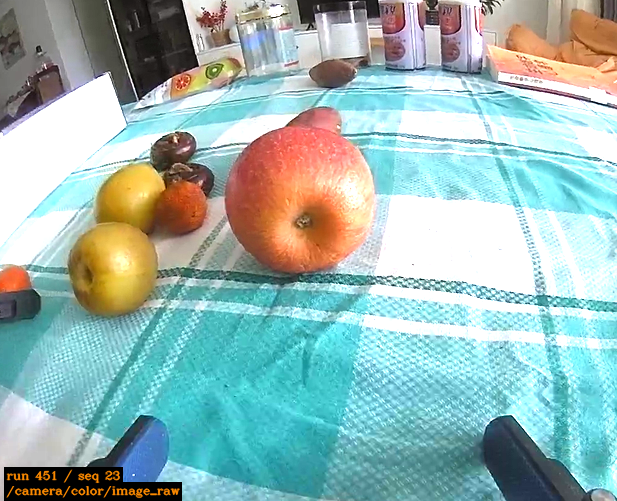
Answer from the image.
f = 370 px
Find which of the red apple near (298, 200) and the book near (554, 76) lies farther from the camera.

book

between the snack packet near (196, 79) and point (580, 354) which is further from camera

snack packet near (196, 79)

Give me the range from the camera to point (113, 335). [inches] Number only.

6.5

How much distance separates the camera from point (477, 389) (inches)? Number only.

4.5

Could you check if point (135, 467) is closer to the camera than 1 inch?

no

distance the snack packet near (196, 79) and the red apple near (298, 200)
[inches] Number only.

21.5

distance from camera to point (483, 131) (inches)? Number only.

11.2

